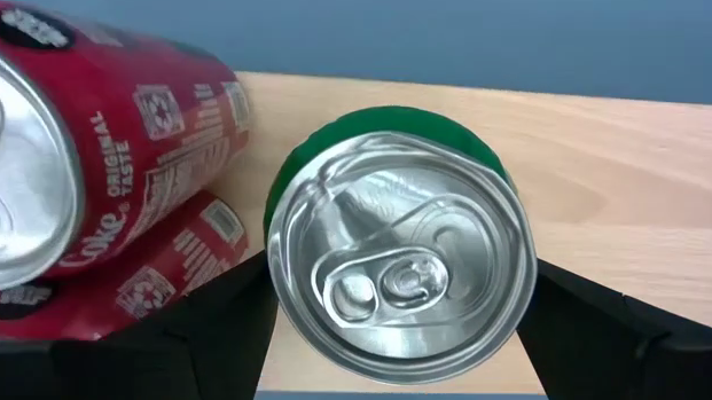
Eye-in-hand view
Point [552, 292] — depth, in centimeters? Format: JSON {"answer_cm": 8.2}
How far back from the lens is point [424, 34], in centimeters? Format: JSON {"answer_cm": 21.7}
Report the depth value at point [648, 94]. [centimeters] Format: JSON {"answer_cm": 23.2}
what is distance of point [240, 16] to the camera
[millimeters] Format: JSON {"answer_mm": 211}
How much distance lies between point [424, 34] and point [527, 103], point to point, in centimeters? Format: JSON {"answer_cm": 7.3}
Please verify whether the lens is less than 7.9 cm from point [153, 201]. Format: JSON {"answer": false}
